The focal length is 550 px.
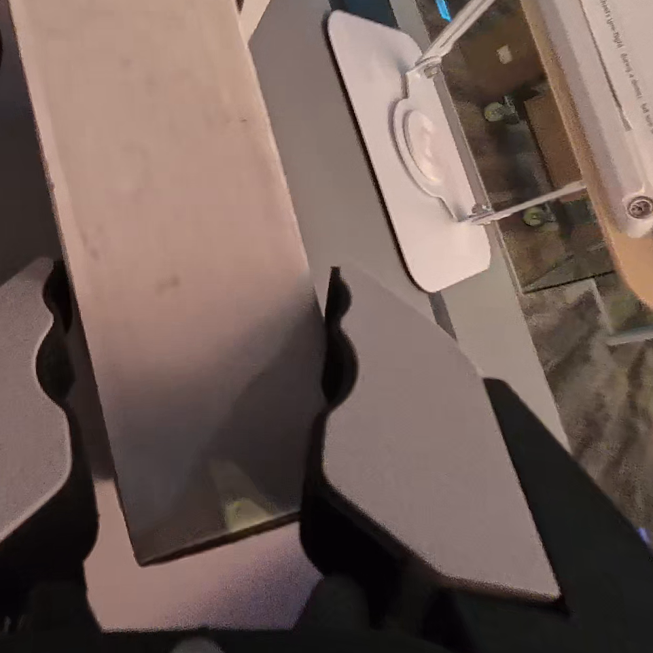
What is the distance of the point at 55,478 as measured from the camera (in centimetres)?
6.8

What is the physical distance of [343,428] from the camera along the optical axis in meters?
0.08

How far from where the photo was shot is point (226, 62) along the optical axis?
0.387 feet

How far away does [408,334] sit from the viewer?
0.349ft

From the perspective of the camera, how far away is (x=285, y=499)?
118mm

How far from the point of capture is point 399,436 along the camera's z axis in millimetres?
85

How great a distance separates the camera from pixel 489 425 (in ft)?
0.30

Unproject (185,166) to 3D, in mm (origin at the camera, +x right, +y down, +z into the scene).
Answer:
(-31, -34, 112)

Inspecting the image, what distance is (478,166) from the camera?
286.9 centimetres

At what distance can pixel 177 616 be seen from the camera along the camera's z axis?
0.21 m

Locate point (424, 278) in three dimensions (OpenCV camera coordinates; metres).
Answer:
(0.066, -0.037, 0.429)

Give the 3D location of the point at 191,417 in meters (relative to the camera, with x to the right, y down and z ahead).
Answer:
(-0.028, 0.019, 0.110)
